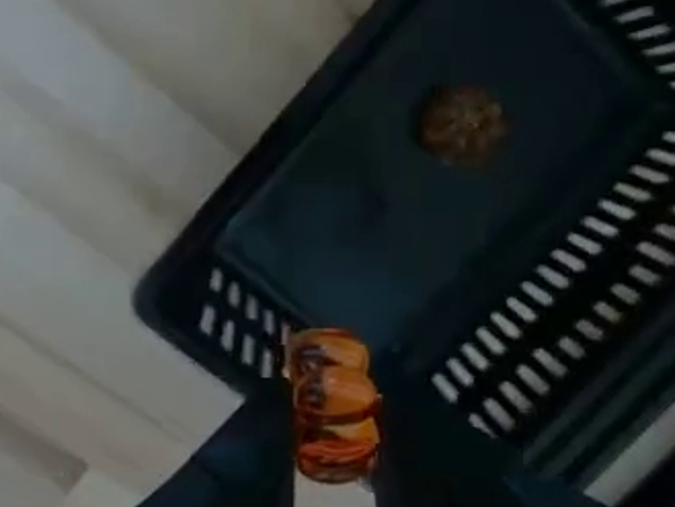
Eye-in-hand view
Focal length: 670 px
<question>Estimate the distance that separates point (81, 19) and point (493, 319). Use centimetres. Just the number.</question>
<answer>15.6</answer>
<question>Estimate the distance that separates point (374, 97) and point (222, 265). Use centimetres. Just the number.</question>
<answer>6.9</answer>
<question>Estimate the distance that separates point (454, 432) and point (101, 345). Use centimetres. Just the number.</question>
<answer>15.5</answer>
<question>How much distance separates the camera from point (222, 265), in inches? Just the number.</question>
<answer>8.0</answer>
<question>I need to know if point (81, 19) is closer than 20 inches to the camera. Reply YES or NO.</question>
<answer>YES.</answer>
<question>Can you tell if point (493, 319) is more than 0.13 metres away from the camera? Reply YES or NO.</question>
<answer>YES.</answer>
